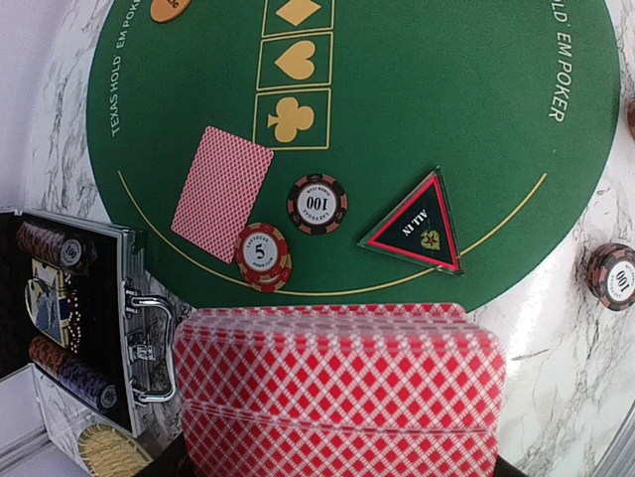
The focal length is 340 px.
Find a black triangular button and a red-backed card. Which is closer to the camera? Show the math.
Black triangular button: at (415, 234), depth: about 20.2 cm
Red-backed card: at (230, 166), depth: about 23.3 cm
Depths: 20.2 < 23.3
Closer: black triangular button
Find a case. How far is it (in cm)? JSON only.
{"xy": [115, 350], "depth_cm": 24.9}
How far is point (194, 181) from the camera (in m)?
0.243
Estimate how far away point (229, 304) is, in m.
0.246
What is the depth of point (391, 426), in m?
0.051
